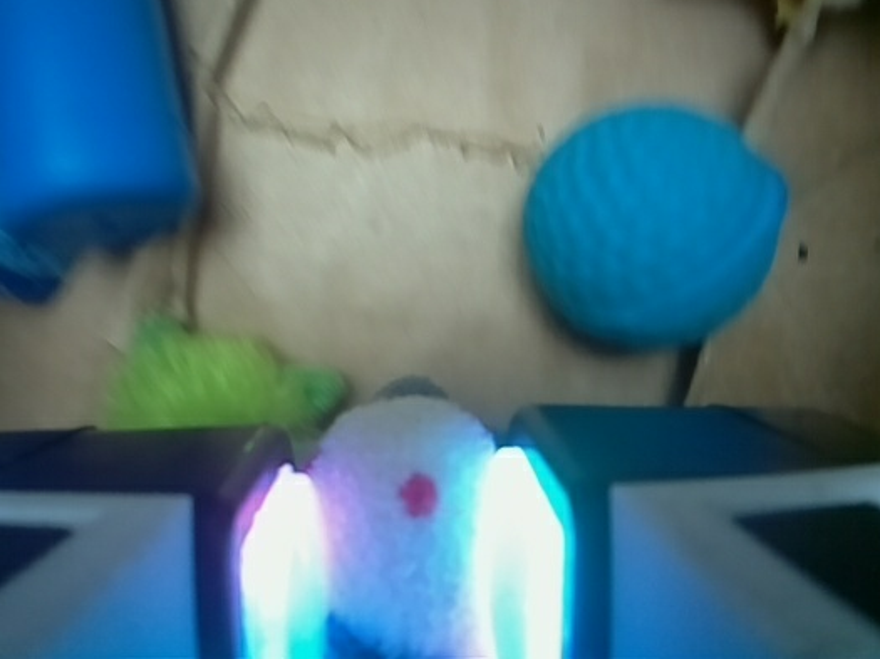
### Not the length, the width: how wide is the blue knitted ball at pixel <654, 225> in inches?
1.5 inches.

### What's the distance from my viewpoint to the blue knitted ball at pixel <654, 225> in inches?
3.1 inches.

